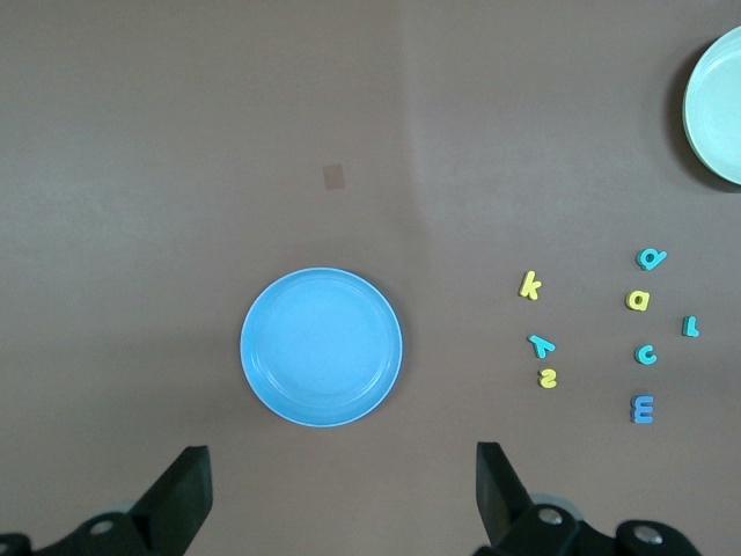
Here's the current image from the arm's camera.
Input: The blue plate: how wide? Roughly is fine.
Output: Looks like 20 centimetres.
